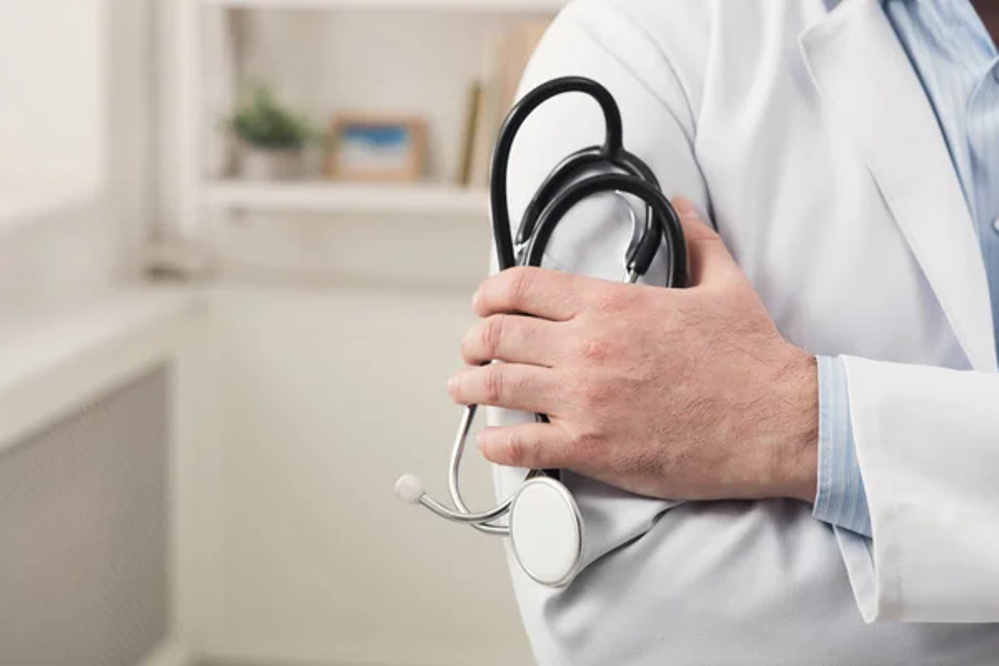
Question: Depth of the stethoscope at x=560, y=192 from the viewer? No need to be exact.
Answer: Approx. 0.92 metres

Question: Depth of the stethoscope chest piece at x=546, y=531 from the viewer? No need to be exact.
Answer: Approx. 0.87 metres

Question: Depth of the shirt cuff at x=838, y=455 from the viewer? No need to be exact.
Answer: Approx. 0.88 metres

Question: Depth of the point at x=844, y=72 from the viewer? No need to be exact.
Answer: Approx. 0.97 metres

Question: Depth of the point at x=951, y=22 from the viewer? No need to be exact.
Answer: Approx. 0.99 metres

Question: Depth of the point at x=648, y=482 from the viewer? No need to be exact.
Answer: Approx. 0.89 metres

